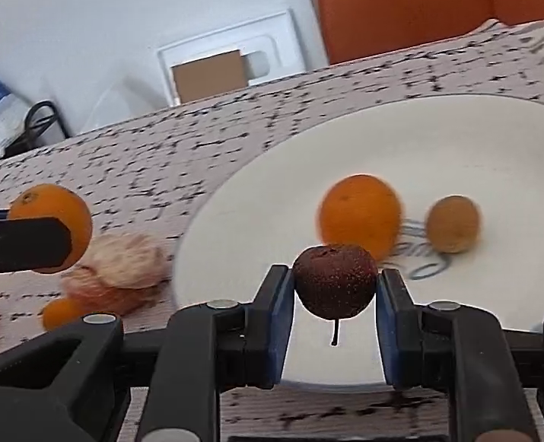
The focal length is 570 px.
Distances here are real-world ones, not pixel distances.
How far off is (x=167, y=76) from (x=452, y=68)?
1.523 m

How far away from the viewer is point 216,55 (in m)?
1.738

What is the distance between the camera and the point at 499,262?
236 millimetres

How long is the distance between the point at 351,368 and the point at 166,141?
0.340 metres

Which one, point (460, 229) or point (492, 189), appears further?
point (492, 189)

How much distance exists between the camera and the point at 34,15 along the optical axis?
1.800 meters

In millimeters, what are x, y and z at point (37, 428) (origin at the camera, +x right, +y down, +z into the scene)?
(-28, 26, 61)

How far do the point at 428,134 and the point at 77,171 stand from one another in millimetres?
346

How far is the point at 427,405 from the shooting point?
19.9 centimetres

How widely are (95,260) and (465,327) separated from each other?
0.279m

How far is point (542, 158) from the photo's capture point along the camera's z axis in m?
0.255

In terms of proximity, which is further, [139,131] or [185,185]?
[139,131]

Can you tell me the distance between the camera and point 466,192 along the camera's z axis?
28.2cm

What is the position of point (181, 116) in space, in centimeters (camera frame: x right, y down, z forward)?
(-8.9, -9.9, 54.1)

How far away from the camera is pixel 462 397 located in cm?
6.9

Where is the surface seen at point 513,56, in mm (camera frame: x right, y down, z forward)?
(186, -124, 397)

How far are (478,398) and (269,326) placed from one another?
44mm

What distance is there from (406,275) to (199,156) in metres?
0.239

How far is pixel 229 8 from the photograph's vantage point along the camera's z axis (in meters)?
1.697

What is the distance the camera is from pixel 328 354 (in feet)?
0.735

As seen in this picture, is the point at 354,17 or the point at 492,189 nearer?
the point at 492,189

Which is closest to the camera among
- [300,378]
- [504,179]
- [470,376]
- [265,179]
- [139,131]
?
[470,376]

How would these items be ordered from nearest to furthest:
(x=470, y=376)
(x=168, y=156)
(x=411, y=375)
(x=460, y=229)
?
(x=470, y=376) → (x=411, y=375) → (x=460, y=229) → (x=168, y=156)
